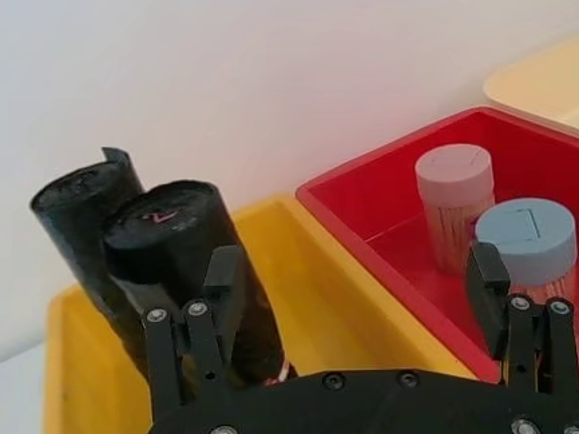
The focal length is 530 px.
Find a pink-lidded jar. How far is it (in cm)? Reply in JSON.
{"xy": [455, 171], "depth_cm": 35.7}
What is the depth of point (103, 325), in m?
0.381
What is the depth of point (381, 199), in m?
0.462
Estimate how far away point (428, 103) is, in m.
0.523
